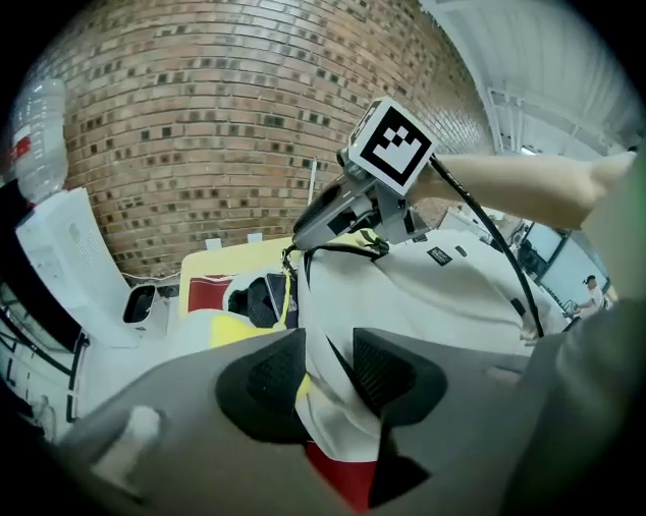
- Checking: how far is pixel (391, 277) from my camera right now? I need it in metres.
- Pixel (391, 277) sits about 0.251m away.
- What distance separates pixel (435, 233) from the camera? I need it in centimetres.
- Approximately 34.2cm.
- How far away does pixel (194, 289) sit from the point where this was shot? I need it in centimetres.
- It's 17.9cm away.
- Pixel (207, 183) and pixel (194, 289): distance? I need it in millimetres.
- Around 686mm.
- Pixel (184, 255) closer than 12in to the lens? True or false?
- false
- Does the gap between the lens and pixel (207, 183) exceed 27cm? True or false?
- true
